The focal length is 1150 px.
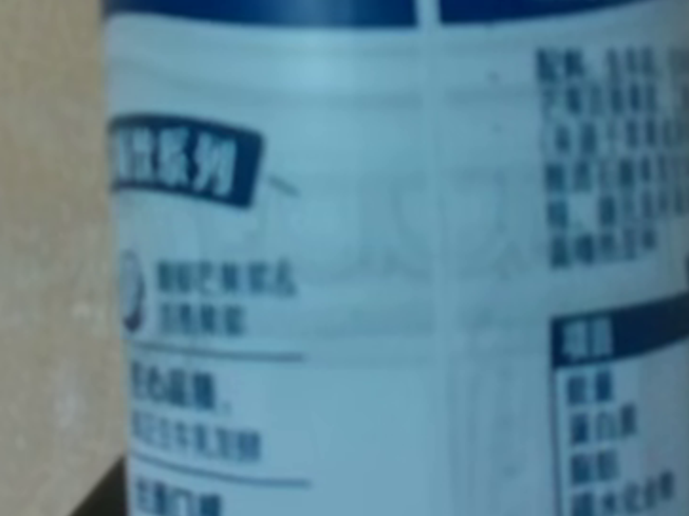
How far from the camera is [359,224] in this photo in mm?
70

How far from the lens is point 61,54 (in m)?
0.142

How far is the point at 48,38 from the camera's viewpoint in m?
0.142

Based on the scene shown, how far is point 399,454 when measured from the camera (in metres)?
0.071

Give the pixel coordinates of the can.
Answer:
[401,207]

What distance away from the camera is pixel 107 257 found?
0.476ft

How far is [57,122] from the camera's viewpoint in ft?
0.469

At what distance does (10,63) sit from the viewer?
0.142 m
